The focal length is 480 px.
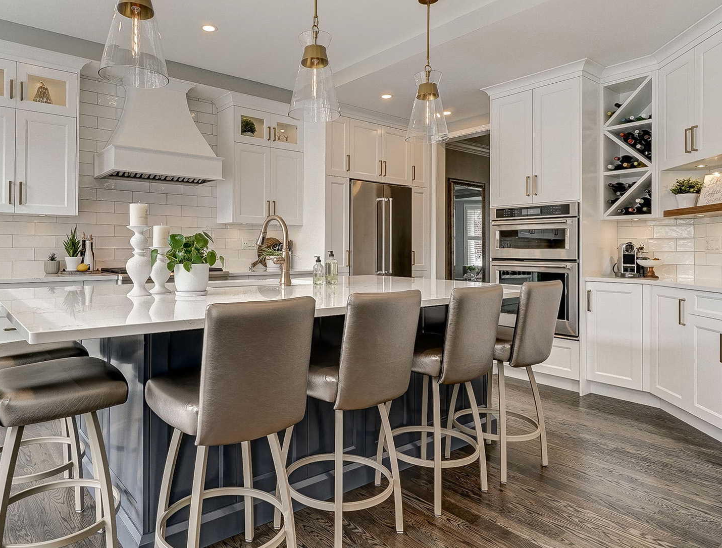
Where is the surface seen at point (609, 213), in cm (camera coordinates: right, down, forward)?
(202, -51, 415)

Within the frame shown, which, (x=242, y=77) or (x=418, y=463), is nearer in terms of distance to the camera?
(x=418, y=463)

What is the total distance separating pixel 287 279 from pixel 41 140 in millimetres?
2417

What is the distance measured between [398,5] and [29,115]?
111 inches

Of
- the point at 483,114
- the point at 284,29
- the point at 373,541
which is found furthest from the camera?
the point at 483,114

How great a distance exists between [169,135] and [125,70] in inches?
91.9

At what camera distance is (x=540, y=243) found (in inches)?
170

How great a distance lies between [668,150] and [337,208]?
278 centimetres

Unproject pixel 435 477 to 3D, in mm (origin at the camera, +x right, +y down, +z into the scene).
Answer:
(307, 859, 2136)

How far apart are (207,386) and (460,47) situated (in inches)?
126

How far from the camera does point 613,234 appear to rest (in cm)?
441

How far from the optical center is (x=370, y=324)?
1702 millimetres

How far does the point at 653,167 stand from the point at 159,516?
4.07 metres

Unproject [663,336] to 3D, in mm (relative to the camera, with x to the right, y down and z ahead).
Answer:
(2092, 427, 3611)

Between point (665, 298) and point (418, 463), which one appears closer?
point (418, 463)

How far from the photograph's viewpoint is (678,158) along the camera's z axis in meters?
3.67

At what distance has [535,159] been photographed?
4.29 m

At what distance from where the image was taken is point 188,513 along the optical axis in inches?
70.3

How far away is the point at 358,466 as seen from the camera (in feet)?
7.72

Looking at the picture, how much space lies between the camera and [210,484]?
184cm

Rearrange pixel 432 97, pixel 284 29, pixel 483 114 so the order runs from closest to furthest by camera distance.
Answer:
pixel 432 97, pixel 284 29, pixel 483 114

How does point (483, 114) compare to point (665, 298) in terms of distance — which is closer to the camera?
point (665, 298)

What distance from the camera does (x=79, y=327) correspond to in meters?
1.19
